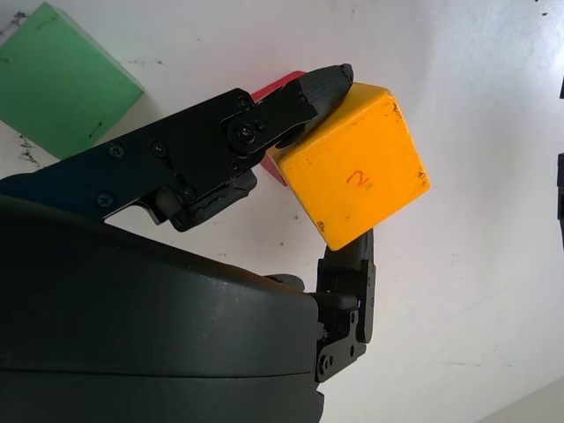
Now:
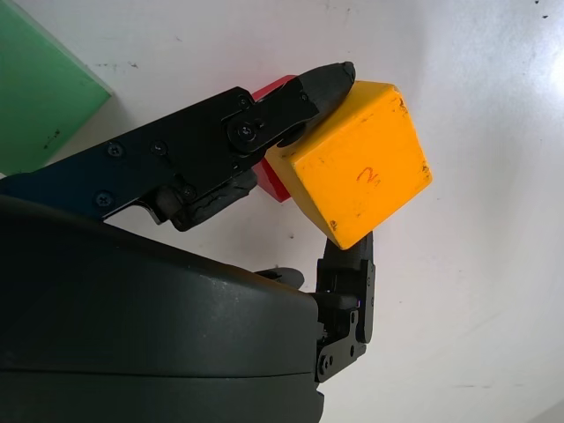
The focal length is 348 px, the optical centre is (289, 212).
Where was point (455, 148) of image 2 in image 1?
[452, 139]
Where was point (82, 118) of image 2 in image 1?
[119, 112]
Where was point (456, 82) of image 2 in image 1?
[455, 77]
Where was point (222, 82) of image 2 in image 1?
[235, 78]
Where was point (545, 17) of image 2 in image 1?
[544, 14]
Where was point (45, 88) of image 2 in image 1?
[90, 87]
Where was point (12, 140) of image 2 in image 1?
[64, 131]
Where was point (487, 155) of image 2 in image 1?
[484, 146]
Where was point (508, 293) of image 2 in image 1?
[503, 279]
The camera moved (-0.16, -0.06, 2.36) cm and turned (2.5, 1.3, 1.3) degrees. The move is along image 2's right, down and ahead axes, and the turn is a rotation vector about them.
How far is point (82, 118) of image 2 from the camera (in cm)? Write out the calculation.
In image 1: (119, 112)
Lens distortion: small
Without the rotation = (119, 112) rotated by (-2.5, -1.3, -1.3) degrees = (109, 131)
Shift in x = 109 - 82 = 27 px
Pixels from centre = 109 - 289 = -180 px
Depth = (focal length * move right - pixels from centre * move ahead) / shift = (348 * (-0.16) - (-180) * 2.36) / 27 = (-55.68 - (-424.8)) / 27 = 369.12 / 27 = 13.7 cm
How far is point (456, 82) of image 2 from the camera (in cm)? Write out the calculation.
In image 1: (455, 77)
Lens distortion: small
Without the rotation = (455, 77) rotated by (-2.5, -1.3, -1.3) degrees = (440, 92)
Shift in x = 440 - 456 = -16 px
Pixels from centre = 440 - 289 = 151 px
Depth = (focal length * move right - pixels from centre * move ahead) / shift = (348 * (-0.16) - 151 * 2.36) / (-16) = (-55.68 - 356.36) / (-16) = -412.04 / (-16) = 25.8 cm
